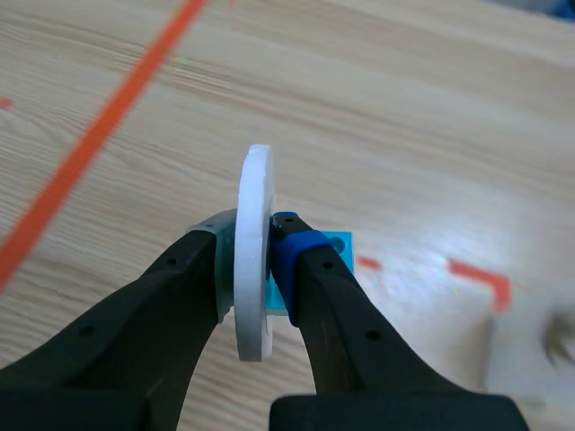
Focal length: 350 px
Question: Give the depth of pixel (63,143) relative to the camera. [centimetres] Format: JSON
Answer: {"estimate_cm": 26.1}

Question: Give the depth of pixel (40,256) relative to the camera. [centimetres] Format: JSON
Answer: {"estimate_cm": 22.2}

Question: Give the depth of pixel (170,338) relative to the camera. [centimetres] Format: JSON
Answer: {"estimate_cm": 8.1}

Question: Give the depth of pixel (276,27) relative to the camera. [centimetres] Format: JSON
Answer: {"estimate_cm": 33.6}

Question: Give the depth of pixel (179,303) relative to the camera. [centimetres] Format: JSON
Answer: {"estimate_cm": 8.4}

